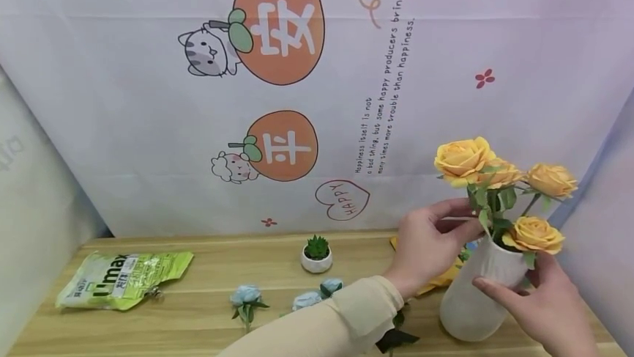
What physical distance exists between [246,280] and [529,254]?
19.10 inches

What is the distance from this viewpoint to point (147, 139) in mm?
589

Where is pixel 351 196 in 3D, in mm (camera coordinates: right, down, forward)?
(70, 42, 708)

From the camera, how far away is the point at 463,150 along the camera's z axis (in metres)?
0.365

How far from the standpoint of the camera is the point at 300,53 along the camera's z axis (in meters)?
0.501

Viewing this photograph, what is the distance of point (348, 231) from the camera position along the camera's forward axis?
791mm

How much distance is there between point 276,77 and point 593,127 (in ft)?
1.793

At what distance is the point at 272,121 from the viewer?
576mm

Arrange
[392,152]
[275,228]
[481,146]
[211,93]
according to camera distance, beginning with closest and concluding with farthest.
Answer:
[481,146]
[211,93]
[392,152]
[275,228]

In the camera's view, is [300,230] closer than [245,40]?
No

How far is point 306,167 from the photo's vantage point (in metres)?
0.647

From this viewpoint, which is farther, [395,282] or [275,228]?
[275,228]

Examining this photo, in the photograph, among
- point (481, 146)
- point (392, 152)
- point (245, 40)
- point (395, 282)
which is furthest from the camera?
point (392, 152)

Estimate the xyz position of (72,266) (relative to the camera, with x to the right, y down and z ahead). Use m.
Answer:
(-0.501, 0.200, 0.698)

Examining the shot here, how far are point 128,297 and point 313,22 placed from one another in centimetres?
59.9

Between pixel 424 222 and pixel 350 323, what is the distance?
0.155 metres

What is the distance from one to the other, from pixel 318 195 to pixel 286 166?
10.5 centimetres

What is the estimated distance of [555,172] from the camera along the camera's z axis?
415 mm

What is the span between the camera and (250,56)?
0.500 m

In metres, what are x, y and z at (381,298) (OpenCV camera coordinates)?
(0.071, 0.148, 0.381)

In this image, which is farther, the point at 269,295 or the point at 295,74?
the point at 269,295

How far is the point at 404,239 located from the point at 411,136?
24.8 centimetres

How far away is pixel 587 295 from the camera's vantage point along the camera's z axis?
2.090 feet
